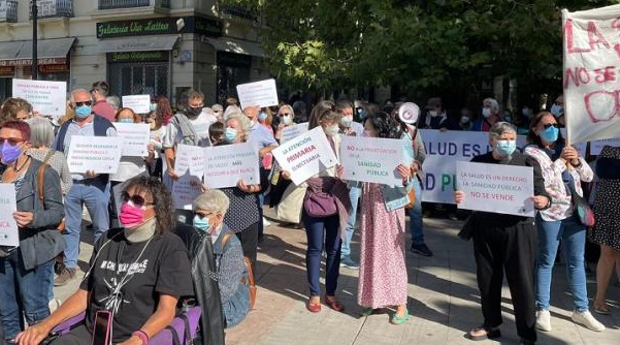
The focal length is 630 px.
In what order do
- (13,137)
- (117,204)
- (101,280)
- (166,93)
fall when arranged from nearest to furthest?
(101,280)
(13,137)
(117,204)
(166,93)

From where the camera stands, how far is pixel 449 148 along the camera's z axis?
31.9 feet

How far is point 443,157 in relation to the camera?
9.78 m

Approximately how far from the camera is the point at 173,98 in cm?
2334

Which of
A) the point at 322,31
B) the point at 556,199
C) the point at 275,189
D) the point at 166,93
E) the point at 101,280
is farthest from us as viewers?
the point at 166,93

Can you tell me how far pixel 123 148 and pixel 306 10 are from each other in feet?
25.2

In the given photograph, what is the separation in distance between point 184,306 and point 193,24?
2041 centimetres

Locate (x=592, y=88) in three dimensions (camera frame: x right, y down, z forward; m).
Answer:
(2.17, -0.65, 4.80)

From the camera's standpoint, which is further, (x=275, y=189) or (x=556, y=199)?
(x=275, y=189)

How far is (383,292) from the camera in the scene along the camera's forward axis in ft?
17.7

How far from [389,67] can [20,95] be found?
6026mm

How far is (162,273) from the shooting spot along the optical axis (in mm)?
3487

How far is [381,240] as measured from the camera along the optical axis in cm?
539

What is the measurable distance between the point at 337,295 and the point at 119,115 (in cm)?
384

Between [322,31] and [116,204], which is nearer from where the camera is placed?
[116,204]

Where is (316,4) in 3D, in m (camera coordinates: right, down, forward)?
(0.13, -3.42, 12.83)

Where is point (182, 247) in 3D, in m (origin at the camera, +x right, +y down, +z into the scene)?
(-0.73, 0.43, 3.60)

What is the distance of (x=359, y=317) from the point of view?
5.57 m

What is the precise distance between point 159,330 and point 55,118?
21.9 ft

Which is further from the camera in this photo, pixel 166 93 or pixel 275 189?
pixel 166 93

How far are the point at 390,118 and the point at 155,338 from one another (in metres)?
3.28

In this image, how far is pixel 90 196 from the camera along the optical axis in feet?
21.8

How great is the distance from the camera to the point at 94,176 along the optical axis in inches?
256
